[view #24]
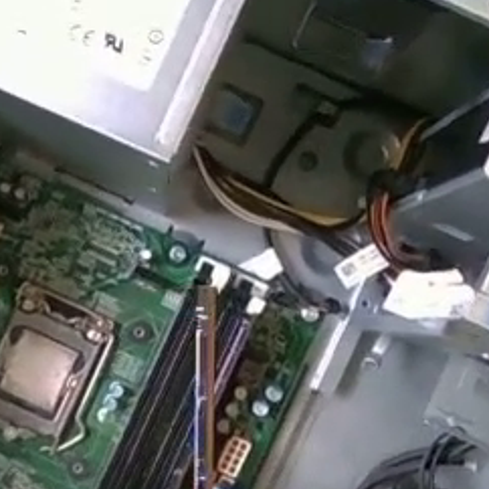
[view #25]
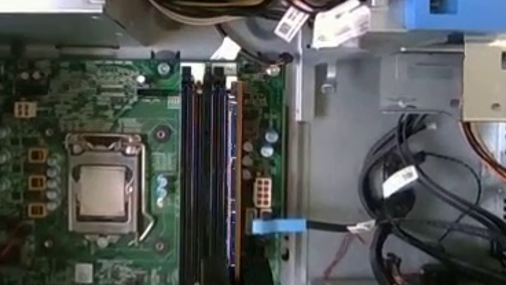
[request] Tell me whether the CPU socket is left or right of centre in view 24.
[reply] Left
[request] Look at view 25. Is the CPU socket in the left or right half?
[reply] Left
